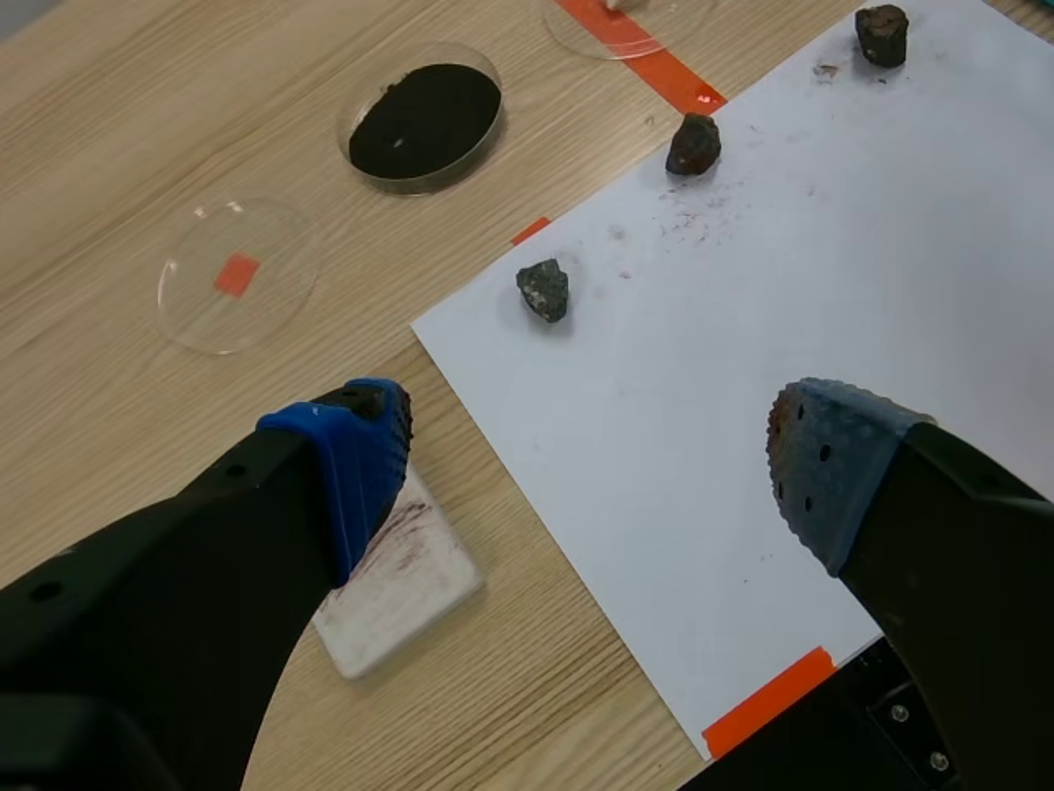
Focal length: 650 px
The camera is 24.9 cm above the table.
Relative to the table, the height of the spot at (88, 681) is 19.3 cm.
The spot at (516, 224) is 0.0 cm above the table.
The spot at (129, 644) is 19.0 cm above the table.
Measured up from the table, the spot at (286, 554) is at 16.5 cm.
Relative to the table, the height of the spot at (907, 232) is 0.0 cm.
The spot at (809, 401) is 14.2 cm above the table.
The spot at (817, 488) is 13.7 cm above the table.
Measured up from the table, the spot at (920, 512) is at 15.4 cm.
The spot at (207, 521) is 18.3 cm above the table.
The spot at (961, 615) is 15.4 cm above the table.
